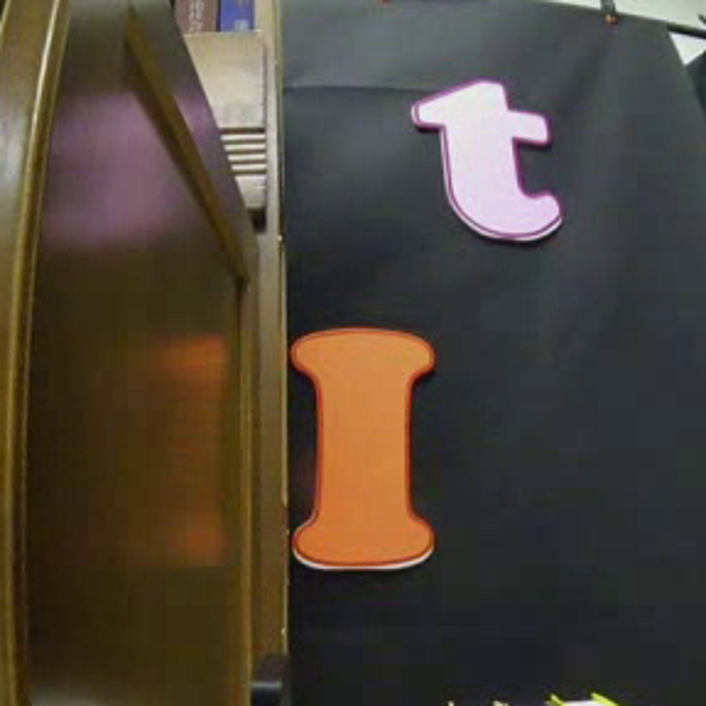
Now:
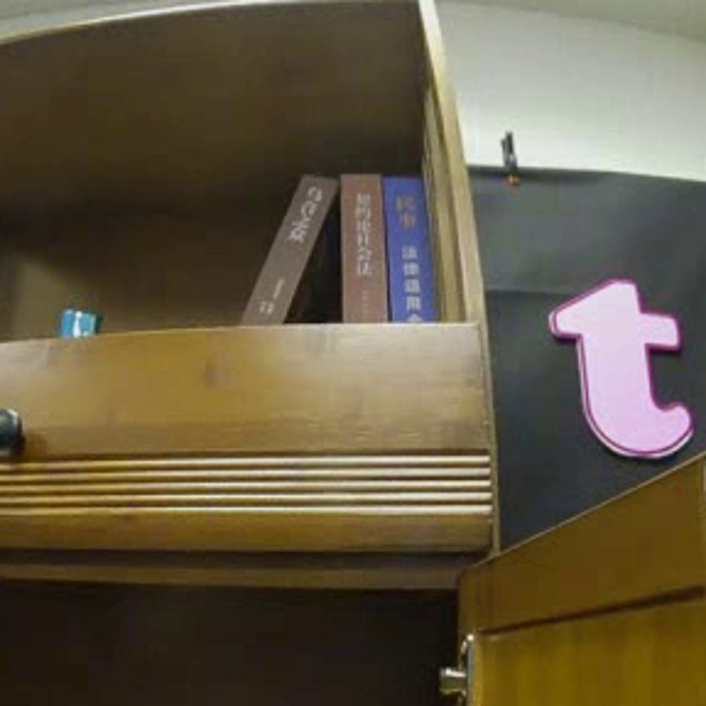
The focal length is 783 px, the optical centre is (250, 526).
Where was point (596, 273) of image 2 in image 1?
[463, 74]
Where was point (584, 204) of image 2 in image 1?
[457, 19]
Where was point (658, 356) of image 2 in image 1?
[525, 149]
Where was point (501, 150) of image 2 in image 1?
out of view
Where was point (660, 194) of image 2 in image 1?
[538, 15]
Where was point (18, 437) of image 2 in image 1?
out of view
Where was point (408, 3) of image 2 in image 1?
out of view
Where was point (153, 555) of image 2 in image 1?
out of view
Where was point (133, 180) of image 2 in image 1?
out of view
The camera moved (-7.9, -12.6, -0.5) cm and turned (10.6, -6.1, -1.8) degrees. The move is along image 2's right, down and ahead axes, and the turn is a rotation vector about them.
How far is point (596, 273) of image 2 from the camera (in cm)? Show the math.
Match in image 1: (463, 74)
Lens distortion: too large to triangulate
Depth by eye ≈ 105.0 cm
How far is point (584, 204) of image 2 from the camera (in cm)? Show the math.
Match in image 1: (457, 19)
Lens distortion: too large to triangulate
Depth by eye ≈ 109.0 cm
